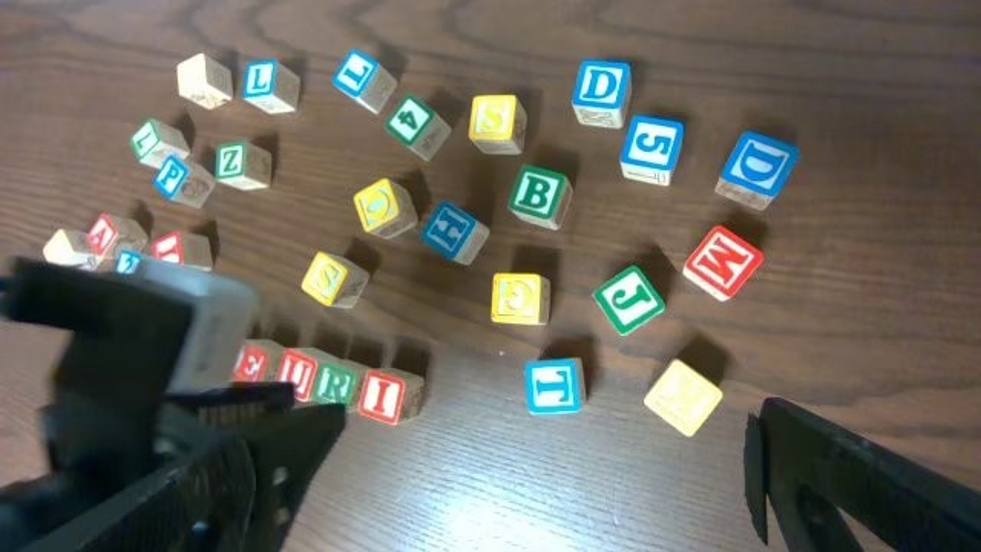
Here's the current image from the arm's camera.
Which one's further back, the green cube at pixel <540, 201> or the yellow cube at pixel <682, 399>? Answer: green cube
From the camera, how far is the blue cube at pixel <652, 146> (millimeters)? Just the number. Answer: 290
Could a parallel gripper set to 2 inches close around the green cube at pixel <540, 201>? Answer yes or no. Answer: yes
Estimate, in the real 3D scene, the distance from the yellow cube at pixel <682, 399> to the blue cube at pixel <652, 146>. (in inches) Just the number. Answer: 5.7
